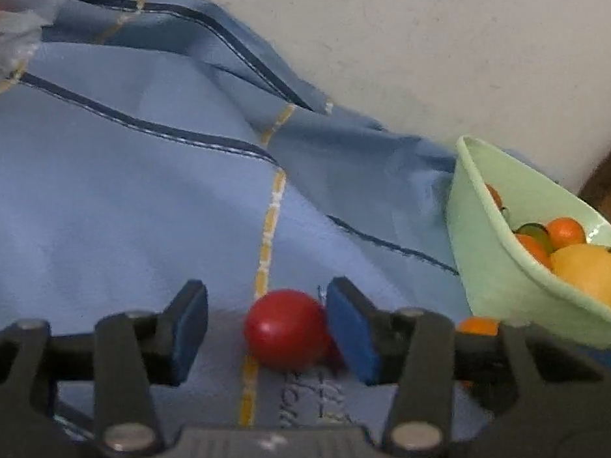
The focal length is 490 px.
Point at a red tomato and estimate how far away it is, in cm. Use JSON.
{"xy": [287, 338], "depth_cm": 15.1}
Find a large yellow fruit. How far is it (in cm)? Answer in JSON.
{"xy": [598, 270], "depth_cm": 22.7}
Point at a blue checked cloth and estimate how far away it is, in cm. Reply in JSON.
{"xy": [157, 150], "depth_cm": 23.6}
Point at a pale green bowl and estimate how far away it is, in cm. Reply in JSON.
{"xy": [508, 285], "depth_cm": 21.5}
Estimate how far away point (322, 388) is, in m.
0.164
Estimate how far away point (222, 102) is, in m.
0.270
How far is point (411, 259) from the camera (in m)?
0.258
